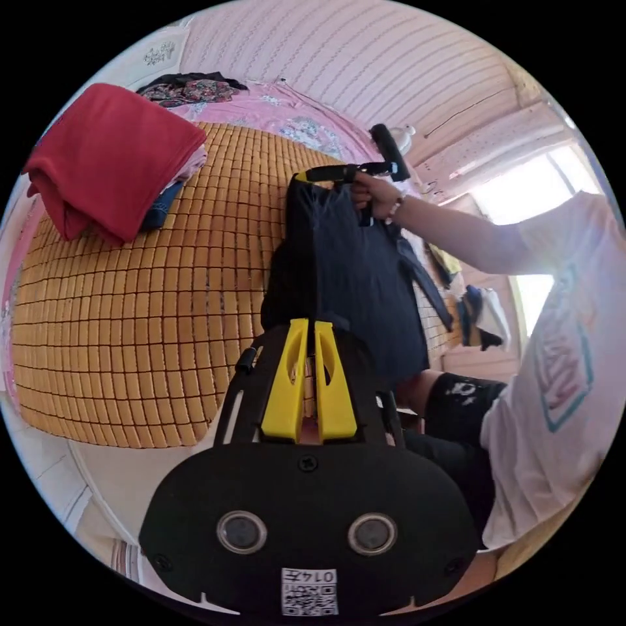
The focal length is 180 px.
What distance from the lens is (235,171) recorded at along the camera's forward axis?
31.2 centimetres

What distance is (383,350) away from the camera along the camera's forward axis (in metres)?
0.42

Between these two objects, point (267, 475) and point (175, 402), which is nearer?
point (267, 475)

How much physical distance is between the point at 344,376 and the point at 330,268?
0.33 metres

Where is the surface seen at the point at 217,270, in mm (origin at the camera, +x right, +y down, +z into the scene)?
(-156, -79, 262)

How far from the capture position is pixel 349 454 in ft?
0.16

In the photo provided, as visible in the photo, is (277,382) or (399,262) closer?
(277,382)

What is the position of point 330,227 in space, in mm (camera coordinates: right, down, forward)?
(37, -226, 414)

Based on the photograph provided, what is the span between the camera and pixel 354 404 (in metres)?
0.07

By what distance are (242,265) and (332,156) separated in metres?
0.63

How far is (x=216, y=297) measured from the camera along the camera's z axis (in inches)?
10.07

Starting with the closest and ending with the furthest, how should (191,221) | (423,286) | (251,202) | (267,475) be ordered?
(267,475) → (191,221) → (251,202) → (423,286)

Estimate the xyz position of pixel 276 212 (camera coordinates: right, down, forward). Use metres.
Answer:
(-0.083, -0.228, 0.345)

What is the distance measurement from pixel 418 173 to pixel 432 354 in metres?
2.05

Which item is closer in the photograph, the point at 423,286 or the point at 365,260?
the point at 365,260

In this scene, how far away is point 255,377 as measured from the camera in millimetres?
79

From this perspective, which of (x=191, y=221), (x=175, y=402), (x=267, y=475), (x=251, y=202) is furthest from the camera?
(x=251, y=202)

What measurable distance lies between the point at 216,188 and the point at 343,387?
0.42m

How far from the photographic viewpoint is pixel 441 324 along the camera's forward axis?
2.155 ft

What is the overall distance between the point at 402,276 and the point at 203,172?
61.0 centimetres

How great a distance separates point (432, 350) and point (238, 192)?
74.1 centimetres

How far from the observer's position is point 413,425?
1.566 feet

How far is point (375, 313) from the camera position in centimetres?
42.8
